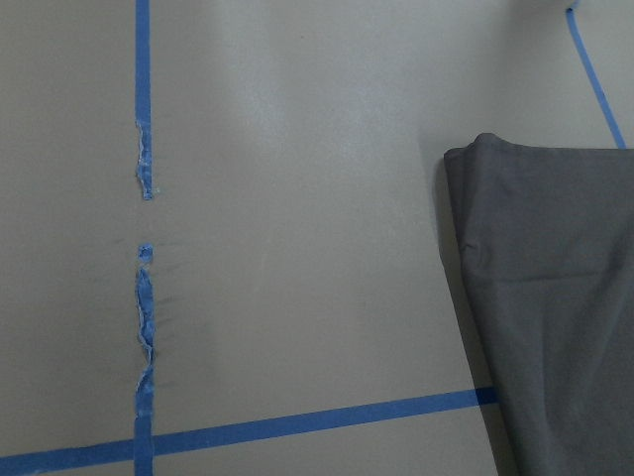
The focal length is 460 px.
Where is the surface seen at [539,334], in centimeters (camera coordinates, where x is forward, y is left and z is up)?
(31.5, -15.2, -6.4)

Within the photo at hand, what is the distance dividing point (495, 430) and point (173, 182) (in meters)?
0.258

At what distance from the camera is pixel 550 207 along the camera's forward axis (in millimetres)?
359

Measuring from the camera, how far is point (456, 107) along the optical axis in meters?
0.380

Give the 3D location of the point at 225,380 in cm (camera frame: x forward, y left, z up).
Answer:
(26.4, 5.3, -8.0)

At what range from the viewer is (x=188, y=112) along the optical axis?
1.057 feet

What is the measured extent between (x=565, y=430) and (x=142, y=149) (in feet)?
1.081

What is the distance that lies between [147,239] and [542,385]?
270 millimetres

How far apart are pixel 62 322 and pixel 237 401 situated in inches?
4.18

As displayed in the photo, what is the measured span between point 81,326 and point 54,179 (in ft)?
0.310

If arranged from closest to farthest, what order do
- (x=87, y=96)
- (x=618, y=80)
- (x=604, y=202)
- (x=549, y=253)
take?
(x=87, y=96) → (x=549, y=253) → (x=604, y=202) → (x=618, y=80)

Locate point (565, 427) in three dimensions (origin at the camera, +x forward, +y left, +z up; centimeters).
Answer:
(29.5, -15.9, -12.0)

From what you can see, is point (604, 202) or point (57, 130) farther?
point (604, 202)

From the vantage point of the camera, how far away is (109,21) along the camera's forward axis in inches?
13.23

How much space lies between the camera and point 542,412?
0.965ft

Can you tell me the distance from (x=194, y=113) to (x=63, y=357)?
0.177 m

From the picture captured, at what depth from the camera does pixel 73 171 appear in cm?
28.9

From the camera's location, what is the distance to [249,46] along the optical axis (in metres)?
0.356

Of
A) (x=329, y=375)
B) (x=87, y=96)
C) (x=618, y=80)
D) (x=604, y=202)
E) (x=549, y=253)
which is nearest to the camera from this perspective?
(x=329, y=375)

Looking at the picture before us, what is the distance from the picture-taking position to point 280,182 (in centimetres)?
31.8

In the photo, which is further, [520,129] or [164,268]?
[520,129]

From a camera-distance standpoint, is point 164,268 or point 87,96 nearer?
point 164,268

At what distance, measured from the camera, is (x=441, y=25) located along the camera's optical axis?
1.352 ft
